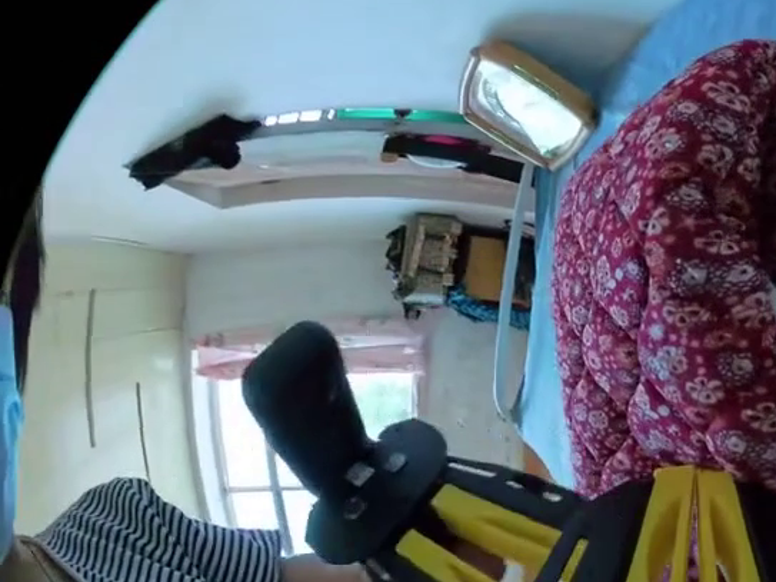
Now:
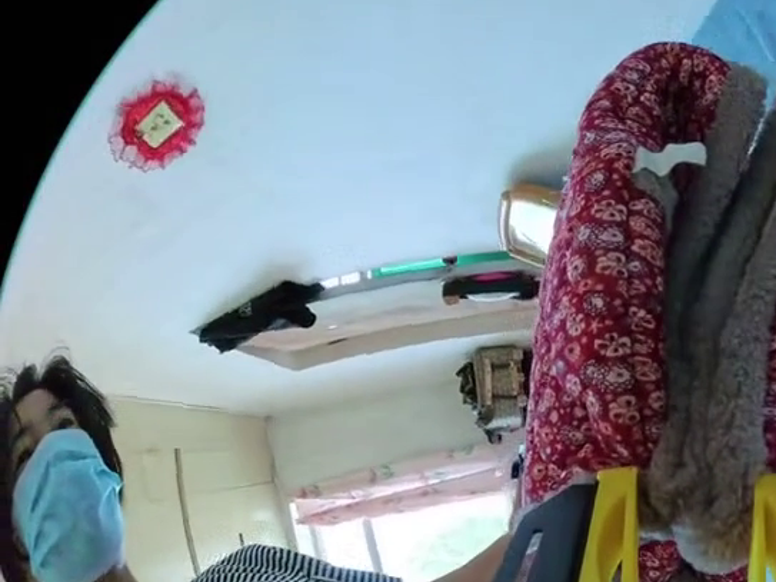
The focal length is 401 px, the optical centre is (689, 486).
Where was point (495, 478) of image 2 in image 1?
[403, 354]
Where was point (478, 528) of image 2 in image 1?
[381, 404]
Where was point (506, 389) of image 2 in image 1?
[434, 263]
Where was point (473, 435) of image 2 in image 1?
[389, 305]
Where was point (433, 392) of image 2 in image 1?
[357, 250]
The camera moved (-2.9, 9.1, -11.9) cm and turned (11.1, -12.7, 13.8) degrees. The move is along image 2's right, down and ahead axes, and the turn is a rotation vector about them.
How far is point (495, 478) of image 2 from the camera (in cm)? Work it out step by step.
In image 1: (403, 354)
Lens distortion: too large to triangulate
Depth ≈ 316.5 cm
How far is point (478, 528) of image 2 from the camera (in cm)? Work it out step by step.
In image 1: (381, 404)
Lens distortion: too large to triangulate
Depth ≈ 319.3 cm
